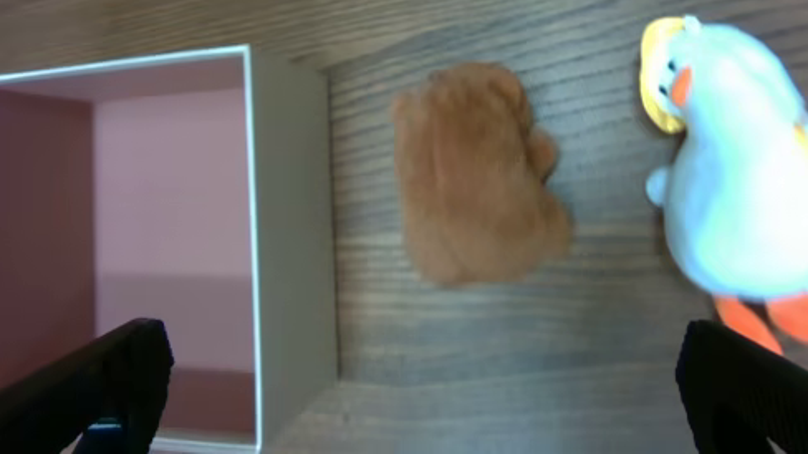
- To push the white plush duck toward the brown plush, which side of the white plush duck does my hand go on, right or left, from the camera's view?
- right
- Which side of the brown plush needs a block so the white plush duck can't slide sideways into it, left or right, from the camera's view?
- right
